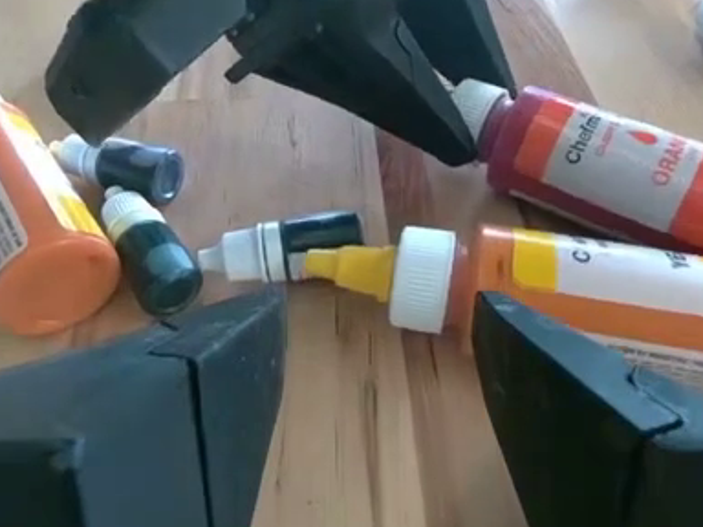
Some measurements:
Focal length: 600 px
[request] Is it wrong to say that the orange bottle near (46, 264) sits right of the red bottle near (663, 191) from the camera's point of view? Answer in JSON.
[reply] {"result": "yes"}
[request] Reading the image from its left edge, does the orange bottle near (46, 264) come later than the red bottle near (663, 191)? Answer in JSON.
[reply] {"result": "no"}
